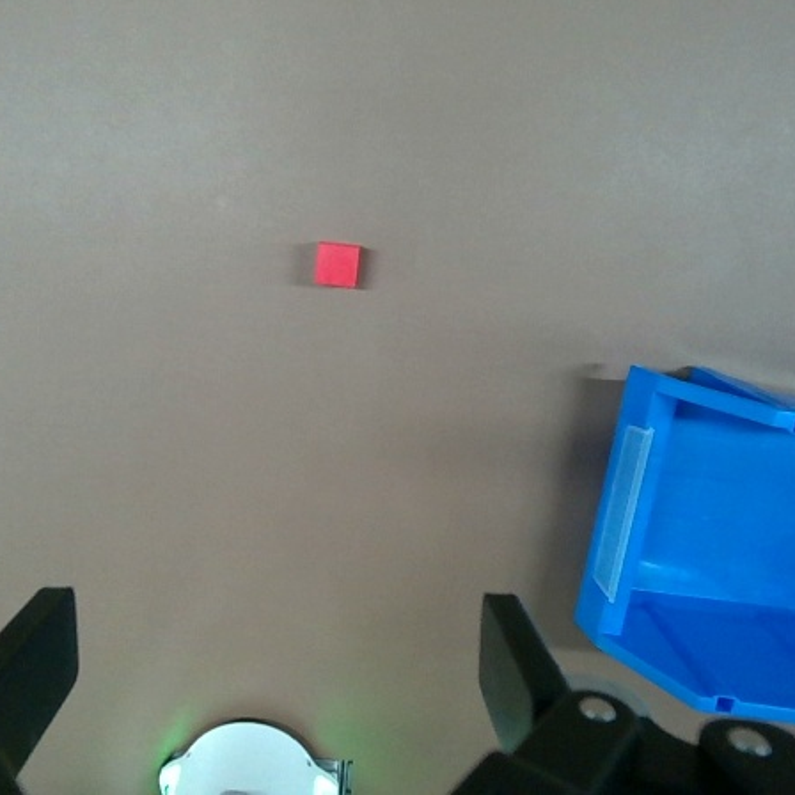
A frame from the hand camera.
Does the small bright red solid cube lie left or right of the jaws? right
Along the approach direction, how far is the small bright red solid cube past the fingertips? 42.4 cm
